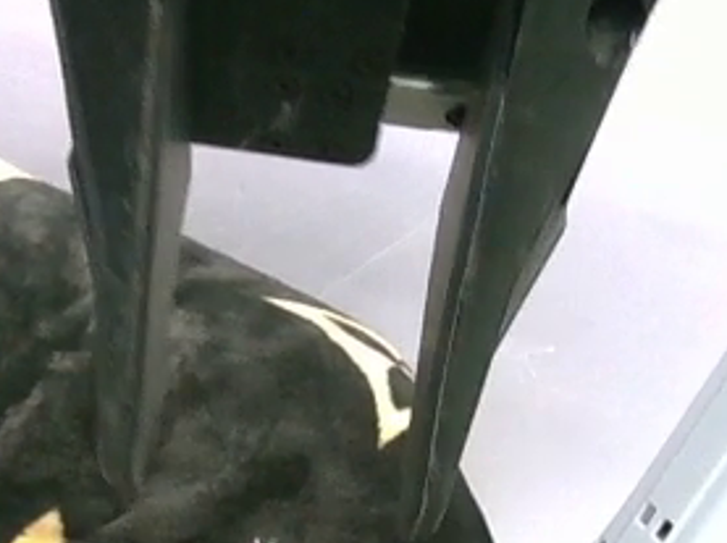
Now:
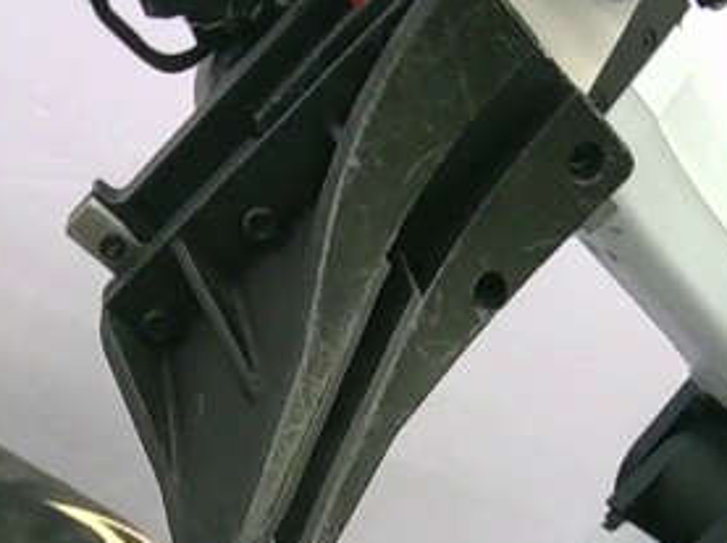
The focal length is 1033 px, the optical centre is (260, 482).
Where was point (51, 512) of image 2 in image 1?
[268, 308]
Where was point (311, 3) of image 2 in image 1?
out of view
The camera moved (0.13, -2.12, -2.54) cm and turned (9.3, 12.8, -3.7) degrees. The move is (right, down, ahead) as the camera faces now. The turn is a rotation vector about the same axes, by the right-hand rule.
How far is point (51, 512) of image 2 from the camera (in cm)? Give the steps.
Match in image 1: (268, 308)
Lens distortion: small
Corrected for the turn = (268, 308) rotated by (-9.3, -12.8, 3.7) degrees = (41, 469)
Shift in y = 469 - 512 = -43 px
Pixels from centre = 469 - 482 = -13 px
Depth = (focal length * move down - pixels from centre * move ahead) / shift = (1033 * (-2.12) - (-13) * (-2.54)) / (-43) = (-2189.96 - 33.02) / (-43) = -2222.98 / (-43) = 51.7 cm
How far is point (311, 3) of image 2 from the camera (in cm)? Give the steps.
Match in image 1: out of view, so can't triangulate
Estimated depth: about 20.2 cm
